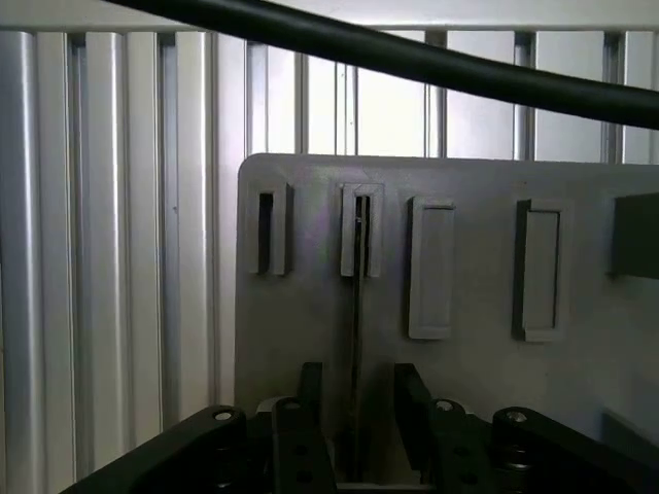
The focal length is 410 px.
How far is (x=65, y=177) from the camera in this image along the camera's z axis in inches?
7.13

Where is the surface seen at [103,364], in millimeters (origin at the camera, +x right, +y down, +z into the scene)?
(-103, 52, 183)

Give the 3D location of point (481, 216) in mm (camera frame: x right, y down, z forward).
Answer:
(65, -15, 172)

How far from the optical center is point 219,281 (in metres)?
0.182

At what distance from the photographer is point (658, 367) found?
0.175 m

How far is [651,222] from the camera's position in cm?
15.2

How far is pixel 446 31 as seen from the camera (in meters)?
0.178

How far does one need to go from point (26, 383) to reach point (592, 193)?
266mm

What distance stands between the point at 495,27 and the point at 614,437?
0.603 feet

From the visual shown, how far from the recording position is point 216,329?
182 mm

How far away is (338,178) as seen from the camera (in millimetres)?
172

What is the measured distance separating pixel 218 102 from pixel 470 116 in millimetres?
112

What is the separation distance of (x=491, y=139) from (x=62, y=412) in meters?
0.230

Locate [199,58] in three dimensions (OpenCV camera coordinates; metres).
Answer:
(-0.058, -0.086, 0.179)

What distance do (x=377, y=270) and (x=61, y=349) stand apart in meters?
0.149

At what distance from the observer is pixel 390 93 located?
17.9cm

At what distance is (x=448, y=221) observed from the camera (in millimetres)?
165

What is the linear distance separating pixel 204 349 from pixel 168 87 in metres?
0.119
